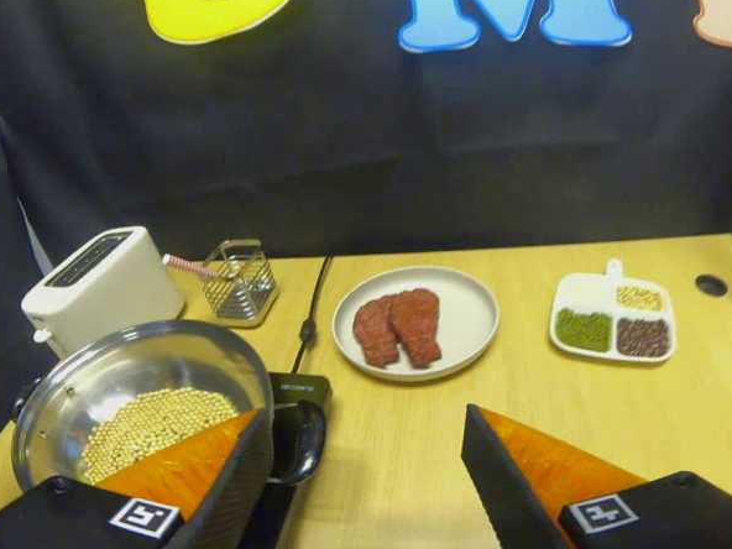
Prompt: Which one is more distant from the lens: the spot at pixel x=338, y=74 or the pot @ x=130, y=385? Return JSON.
Response: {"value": "spot at pixel x=338, y=74"}

Prompt: Depth reading at the spot at pixel x=375, y=406 in millimeters? Return JSON.
Response: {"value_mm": 408}

Prompt: Do you have the cooktop in sight? Return JSON.
Response: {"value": true}

Prompt: The spot at pixel x=267, y=123: less than 1300 mm from camera? Return JSON.
Response: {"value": true}

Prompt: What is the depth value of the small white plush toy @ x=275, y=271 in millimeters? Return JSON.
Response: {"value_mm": null}

